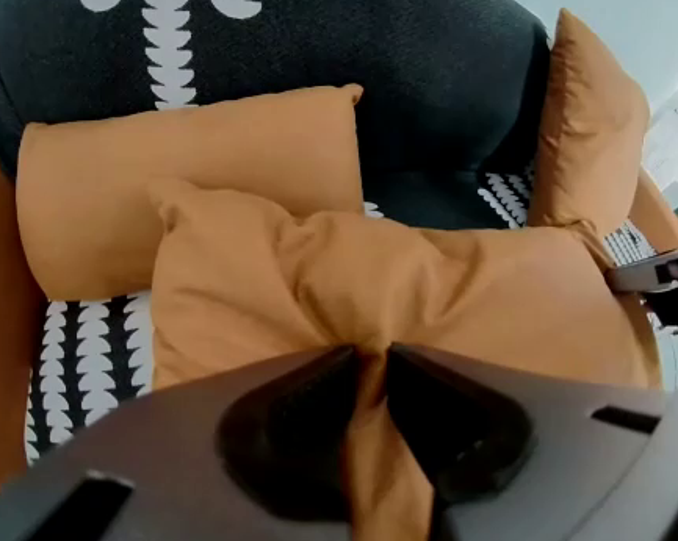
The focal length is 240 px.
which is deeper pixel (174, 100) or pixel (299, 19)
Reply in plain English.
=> That's pixel (174, 100).
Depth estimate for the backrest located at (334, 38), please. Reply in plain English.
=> Its depth is about 15.9 cm.
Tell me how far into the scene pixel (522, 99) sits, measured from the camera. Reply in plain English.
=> I'd say 24.5 cm.
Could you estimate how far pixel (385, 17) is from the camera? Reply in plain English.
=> Approximately 14.9 cm.
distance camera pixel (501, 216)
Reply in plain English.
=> It's about 34.8 cm away.
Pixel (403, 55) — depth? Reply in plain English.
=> Around 18.1 cm.
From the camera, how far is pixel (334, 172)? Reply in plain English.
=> I'd estimate 20.0 cm.
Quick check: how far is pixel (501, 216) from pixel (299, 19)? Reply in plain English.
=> About 40.9 cm, straight-line.
